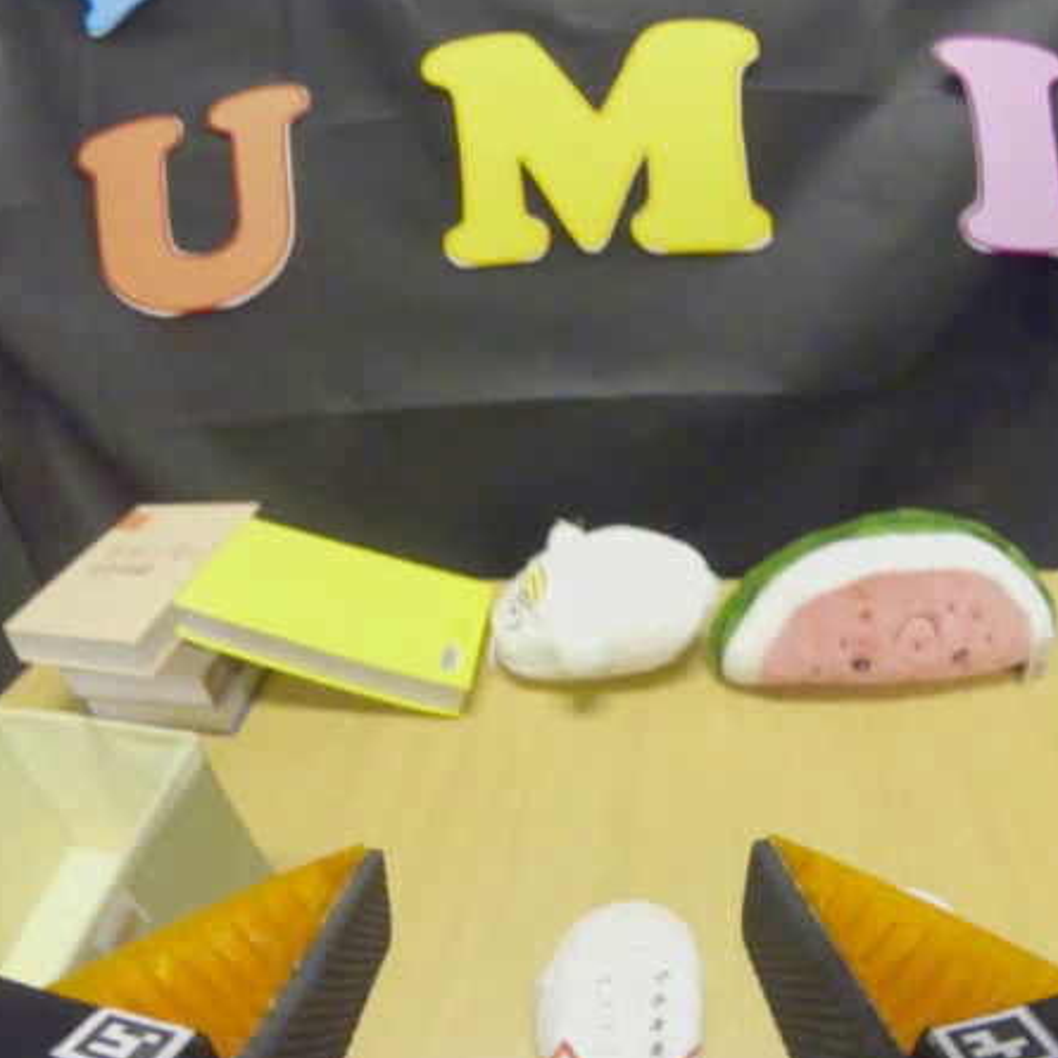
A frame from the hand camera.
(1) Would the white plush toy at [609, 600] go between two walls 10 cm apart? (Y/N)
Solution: N
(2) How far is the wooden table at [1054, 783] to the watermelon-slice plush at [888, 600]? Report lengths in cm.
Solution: 21.6 cm
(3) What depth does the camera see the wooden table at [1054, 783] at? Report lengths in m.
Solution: 0.454 m
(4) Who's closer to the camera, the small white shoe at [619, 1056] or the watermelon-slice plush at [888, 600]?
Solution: the small white shoe
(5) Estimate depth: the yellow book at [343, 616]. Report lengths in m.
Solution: 0.639 m
